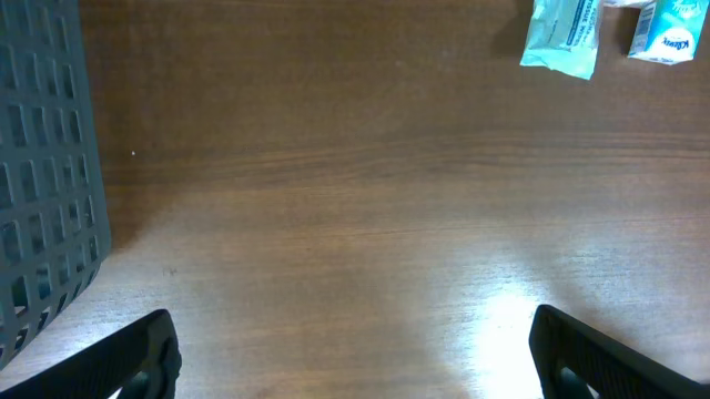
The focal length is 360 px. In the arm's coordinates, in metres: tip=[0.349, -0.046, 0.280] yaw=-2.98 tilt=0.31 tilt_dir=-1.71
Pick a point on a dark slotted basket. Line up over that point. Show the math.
Dark slotted basket: at (56, 237)
Spot straight below the gripper: (330, 188)
Gap right in the picture ≈ -0.216 m
Gap up in the picture ≈ -0.027 m
Picture right, in the arm's axes = (cos(yaw), sin(yaw)) = (cos(-2.98), sin(-2.98)) = (-0.987, -0.161)
Picture up, in the arm's axes = (-sin(yaw), cos(yaw)) = (0.161, -0.987)
Move = gap right × picture right + gap up × picture up = -0.216 × (-0.987, -0.161) + (-0.027) × (0.161, -0.987) = (0.209, 0.061) m
Target = tip + move = (0.349, -0.046) + (0.209, 0.061) = (0.558, 0.015) m
Distance to move = √(0.209² + 0.061²) = 0.218 m
Lined up before the move (within 0.02 m)? 0.218 ≥ 0.02, so no
